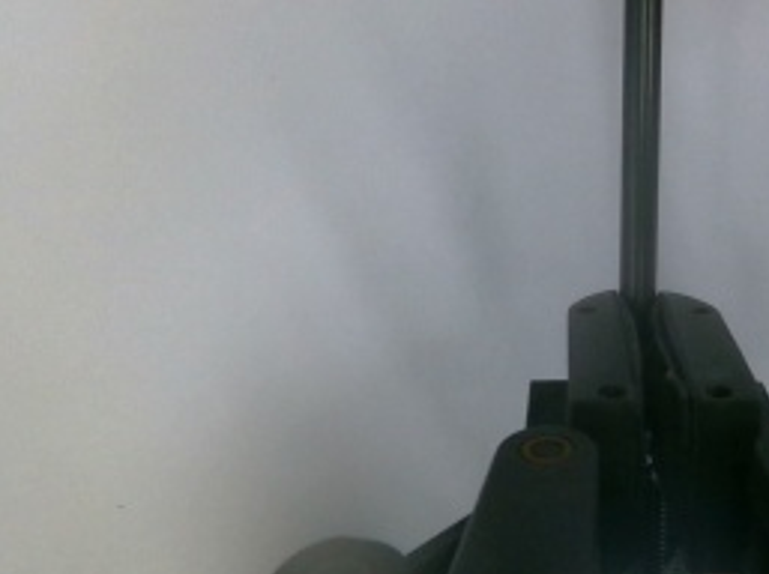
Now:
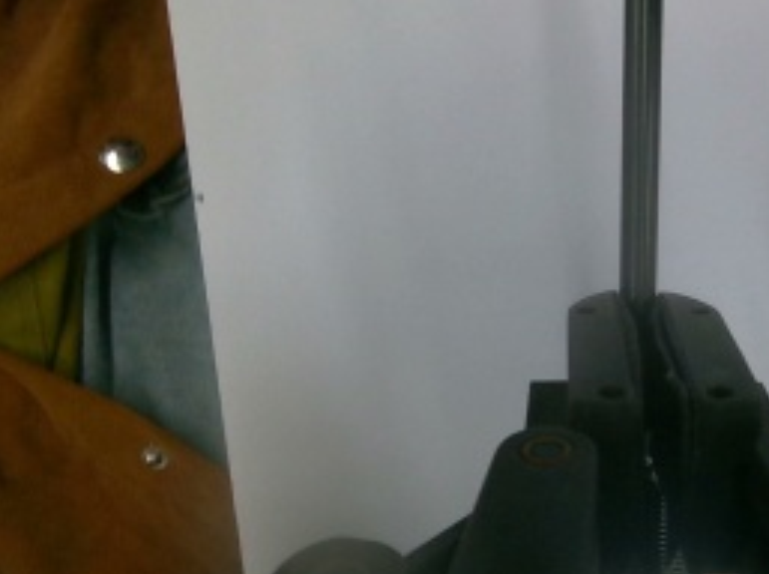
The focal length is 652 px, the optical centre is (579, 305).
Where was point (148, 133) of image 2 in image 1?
out of view
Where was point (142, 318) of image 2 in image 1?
out of view
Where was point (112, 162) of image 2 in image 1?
out of view
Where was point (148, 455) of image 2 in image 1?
out of view
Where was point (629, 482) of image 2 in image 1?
on the gripper
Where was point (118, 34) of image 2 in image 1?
out of view
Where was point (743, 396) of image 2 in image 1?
on the gripper
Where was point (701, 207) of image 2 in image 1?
[120, 64]
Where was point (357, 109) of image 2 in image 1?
out of view
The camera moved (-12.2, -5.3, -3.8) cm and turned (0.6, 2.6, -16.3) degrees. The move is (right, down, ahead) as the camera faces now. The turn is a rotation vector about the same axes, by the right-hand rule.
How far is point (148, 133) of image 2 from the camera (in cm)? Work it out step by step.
Same point in image 1: out of view, so can't triangulate
Depth by eye: about 26.0 cm
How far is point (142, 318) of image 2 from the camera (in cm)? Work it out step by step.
Same point in image 1: out of view, so can't triangulate
Depth by eye: about 26.8 cm
